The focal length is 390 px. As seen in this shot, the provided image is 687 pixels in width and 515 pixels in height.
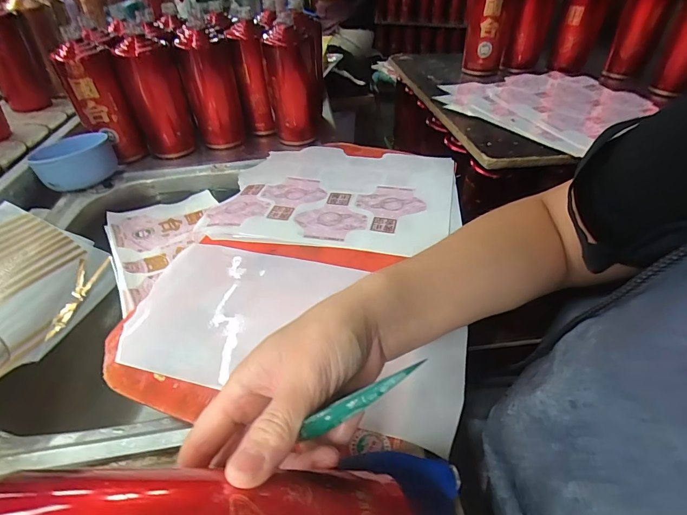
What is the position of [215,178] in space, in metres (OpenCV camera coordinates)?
(-0.202, -0.125, 0.610)

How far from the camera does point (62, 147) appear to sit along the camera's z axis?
0.534 metres

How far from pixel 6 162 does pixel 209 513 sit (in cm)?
63.3

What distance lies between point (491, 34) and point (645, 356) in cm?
73.0

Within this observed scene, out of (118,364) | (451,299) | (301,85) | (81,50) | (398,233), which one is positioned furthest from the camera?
(301,85)

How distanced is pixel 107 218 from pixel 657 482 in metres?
0.620

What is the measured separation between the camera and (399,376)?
0.585ft

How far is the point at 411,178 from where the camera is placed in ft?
1.835

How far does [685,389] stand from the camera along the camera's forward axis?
15.9 centimetres

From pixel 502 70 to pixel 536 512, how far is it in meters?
0.829

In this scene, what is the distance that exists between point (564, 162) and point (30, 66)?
871 millimetres

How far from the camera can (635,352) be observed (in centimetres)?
18.1

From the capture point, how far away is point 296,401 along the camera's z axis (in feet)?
0.617

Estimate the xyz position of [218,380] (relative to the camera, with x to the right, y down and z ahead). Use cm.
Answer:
(-10.2, 10.1, 31.7)

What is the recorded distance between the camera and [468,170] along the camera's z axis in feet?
2.062

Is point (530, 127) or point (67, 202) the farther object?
point (530, 127)

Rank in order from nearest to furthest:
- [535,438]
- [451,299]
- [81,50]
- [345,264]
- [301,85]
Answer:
[535,438] < [451,299] < [345,264] < [81,50] < [301,85]

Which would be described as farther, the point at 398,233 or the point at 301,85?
the point at 301,85

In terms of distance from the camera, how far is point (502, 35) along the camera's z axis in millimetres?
728

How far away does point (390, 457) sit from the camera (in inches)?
8.71

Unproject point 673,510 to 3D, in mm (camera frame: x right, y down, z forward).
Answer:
(133, 102, 155)

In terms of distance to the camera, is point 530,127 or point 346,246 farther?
point 530,127

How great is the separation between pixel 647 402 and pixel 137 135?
0.690 meters
